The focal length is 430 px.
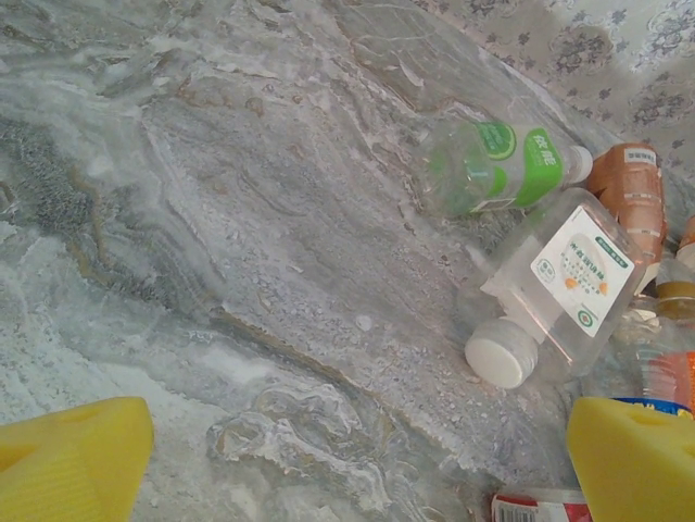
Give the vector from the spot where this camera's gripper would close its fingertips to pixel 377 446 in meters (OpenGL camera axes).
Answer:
(0.013, -0.069, -0.146)

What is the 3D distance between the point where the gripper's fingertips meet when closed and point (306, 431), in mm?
148

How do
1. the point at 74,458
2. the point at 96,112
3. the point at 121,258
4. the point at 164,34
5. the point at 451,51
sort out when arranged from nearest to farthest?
1. the point at 74,458
2. the point at 121,258
3. the point at 96,112
4. the point at 164,34
5. the point at 451,51

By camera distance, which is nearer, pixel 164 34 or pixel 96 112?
pixel 96 112

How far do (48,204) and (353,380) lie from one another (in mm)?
189

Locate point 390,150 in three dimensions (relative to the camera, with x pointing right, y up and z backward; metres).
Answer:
(0.029, 0.086, -0.331)

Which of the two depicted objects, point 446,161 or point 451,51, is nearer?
point 446,161

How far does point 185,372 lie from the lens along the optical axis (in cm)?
21.5

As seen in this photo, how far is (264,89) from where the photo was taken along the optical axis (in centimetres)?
30.5

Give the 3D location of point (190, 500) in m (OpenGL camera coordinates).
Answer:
(-0.075, -0.110, -0.195)

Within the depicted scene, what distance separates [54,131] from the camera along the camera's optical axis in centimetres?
23.5

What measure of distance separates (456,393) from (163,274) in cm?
19.0

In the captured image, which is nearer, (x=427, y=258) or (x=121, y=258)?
(x=121, y=258)

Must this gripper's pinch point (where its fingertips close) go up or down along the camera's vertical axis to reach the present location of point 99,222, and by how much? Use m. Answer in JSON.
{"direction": "up", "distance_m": 0.056}

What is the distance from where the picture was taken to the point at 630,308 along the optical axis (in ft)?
1.088

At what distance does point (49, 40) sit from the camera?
0.255 meters

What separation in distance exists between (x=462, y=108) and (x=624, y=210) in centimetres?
16.3

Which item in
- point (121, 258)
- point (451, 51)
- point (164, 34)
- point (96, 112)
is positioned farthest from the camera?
point (451, 51)

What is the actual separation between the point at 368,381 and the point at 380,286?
0.203 ft

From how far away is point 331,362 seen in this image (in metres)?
0.247

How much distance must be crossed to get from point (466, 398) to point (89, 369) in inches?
8.43

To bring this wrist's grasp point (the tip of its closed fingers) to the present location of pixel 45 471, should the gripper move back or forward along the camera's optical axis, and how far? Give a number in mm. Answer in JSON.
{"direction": "back", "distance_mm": 29}

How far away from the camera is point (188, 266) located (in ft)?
0.773

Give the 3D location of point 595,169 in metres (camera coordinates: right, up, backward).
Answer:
(0.220, 0.084, -0.382)

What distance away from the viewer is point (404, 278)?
290mm

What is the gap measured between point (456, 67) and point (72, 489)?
1.420ft

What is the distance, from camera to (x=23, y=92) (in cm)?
23.6
